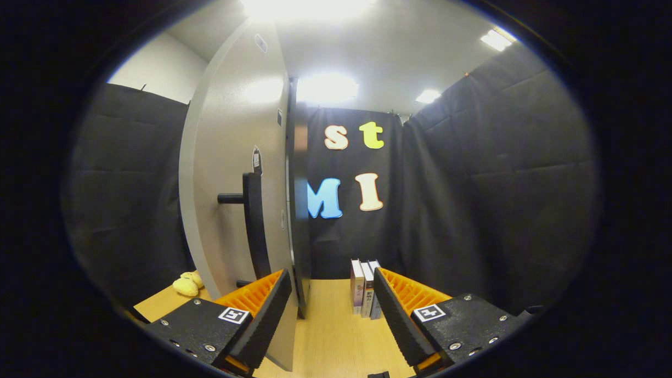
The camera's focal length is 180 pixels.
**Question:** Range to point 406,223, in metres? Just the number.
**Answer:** 1.129

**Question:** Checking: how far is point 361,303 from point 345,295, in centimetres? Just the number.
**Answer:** 18.3

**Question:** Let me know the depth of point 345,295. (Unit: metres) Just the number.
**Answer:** 0.665

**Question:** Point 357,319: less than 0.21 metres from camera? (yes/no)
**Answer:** no

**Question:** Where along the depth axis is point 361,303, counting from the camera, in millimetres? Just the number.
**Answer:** 507

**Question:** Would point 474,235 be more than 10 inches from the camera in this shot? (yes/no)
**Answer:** yes

